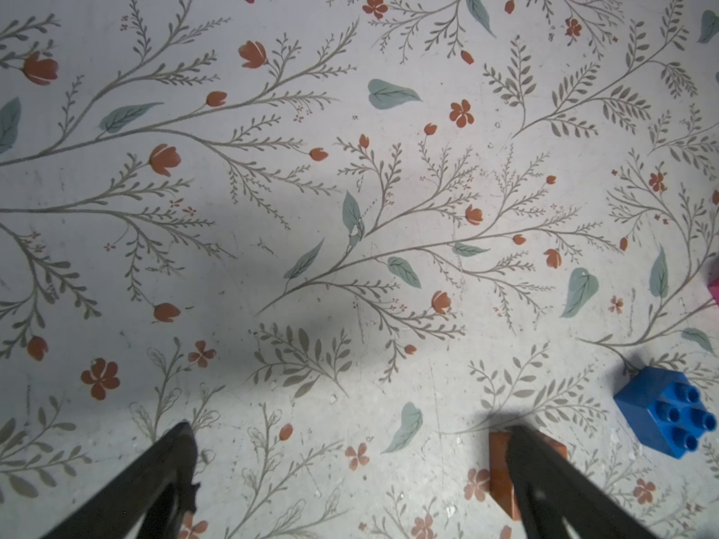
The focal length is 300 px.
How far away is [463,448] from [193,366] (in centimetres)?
14.7

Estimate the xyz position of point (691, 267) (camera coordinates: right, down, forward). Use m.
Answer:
(0.220, -0.002, 0.198)

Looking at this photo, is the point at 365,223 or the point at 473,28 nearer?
the point at 365,223

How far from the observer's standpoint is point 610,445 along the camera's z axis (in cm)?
17.6

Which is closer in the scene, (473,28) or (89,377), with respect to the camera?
(89,377)

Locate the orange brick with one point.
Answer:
(499, 467)

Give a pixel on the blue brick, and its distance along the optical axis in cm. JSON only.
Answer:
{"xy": [664, 411], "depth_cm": 16.0}

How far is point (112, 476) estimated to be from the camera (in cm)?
14.0

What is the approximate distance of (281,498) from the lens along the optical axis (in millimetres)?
149

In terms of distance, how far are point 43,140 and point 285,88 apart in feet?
0.405

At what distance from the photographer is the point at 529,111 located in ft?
0.636

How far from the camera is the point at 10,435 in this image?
0.136 meters

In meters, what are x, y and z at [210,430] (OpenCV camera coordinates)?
(-0.073, 0.074, 0.148)

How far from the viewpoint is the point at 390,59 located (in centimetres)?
18.4

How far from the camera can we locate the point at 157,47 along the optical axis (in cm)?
16.5

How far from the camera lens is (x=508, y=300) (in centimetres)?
17.7

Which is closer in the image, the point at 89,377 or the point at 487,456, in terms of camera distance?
the point at 89,377

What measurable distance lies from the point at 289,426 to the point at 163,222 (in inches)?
4.61

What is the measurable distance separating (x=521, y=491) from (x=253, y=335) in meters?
0.125
